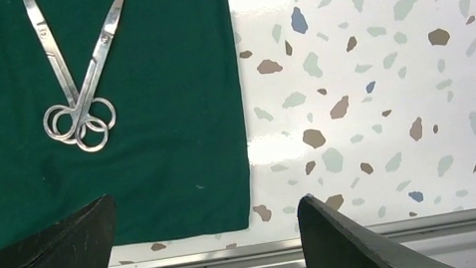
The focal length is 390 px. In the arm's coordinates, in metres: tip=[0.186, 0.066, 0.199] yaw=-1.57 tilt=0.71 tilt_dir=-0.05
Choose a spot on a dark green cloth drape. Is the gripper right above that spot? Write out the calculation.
Dark green cloth drape: pixel (172, 165)
Going straight down, the gripper lands at: (198, 144)
Offset right in the image: about -0.022 m
Offset up in the image: about -0.019 m
Image right, in the arm's axes = (cos(yaw), sin(yaw)) = (cos(-1.57), sin(-1.57)) = (0.001, -1.000)
Image up, in the arm's axes = (-sin(yaw), cos(yaw)) = (1.000, 0.001)
Move = offset right * image right + offset up * image up = -0.022 * (0.001, -1.000) + (-0.019) * (1.000, 0.001) = (-0.019, 0.022) m
New position = tip + move = (0.186, 0.066) + (-0.019, 0.022) = (0.167, 0.088) m
Length of the move = sqrt((-0.019)^2 + 0.022^2) = 0.029 m
Lined up (within 0.02 m)? 0.029 >= 0.02, so no
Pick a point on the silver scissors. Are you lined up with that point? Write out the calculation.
Silver scissors: pixel (79, 101)
Going straight down, the gripper lands at: (198, 144)
Offset right in the image: about -0.097 m
Offset up in the image: about 0.036 m
Image right, in the arm's axes = (cos(yaw), sin(yaw)) = (cos(-1.57), sin(-1.57)) = (0.001, -1.000)
Image up, in the arm's axes = (-sin(yaw), cos(yaw)) = (1.000, 0.001)
Move = offset right * image right + offset up * image up = -0.097 * (0.001, -1.000) + 0.036 * (1.000, 0.001) = (0.036, 0.097) m
New position = tip + move = (0.186, 0.066) + (0.036, 0.097) = (0.222, 0.163) m
Length of the move = sqrt(0.036^2 + 0.097^2) = 0.103 m
Lined up (within 0.02 m)? 0.103 >= 0.02, so no
